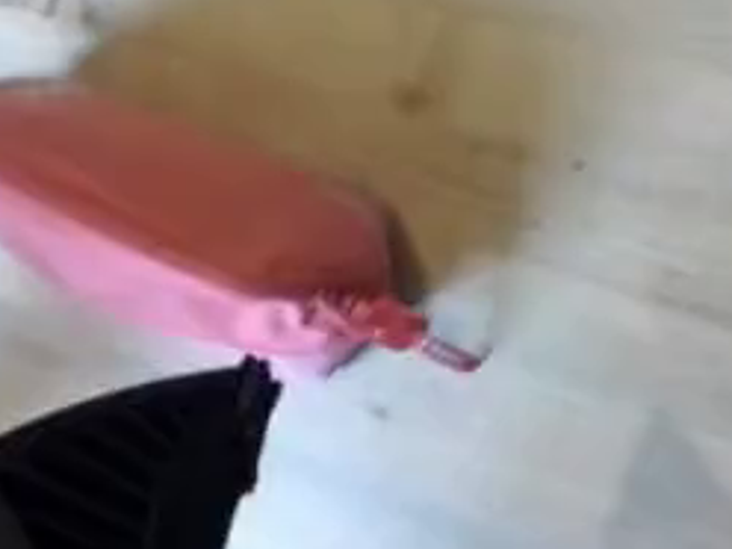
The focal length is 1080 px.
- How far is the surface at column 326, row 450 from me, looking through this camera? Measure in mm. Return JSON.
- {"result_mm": 441}
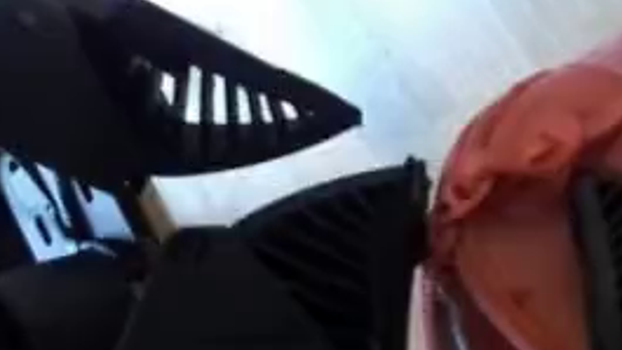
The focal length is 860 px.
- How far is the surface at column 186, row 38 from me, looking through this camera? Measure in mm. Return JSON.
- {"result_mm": 238}
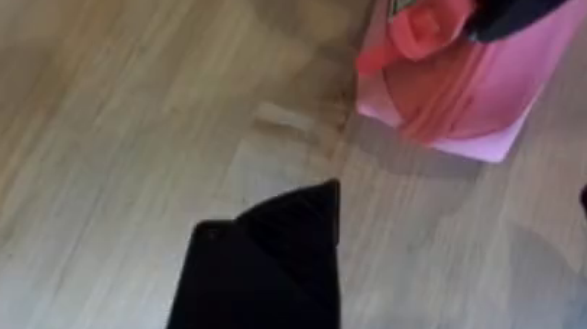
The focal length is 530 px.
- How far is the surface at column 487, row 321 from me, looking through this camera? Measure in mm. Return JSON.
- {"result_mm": 248}
